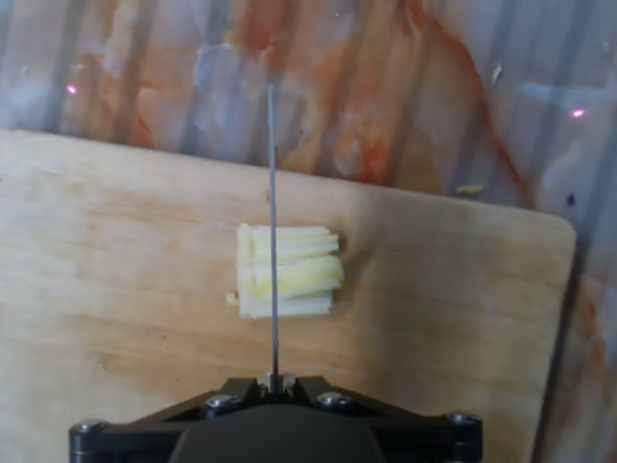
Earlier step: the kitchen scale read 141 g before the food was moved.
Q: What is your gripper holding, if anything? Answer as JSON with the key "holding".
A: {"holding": "thin metal blade"}
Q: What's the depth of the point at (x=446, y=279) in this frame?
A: 33 centimeters
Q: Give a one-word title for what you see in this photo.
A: Chopping
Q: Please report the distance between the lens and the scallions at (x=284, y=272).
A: 32 centimeters
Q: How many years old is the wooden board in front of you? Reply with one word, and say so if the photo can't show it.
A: Unknown
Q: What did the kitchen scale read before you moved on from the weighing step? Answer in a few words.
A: It read 141 g.
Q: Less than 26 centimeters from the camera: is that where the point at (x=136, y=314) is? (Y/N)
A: N
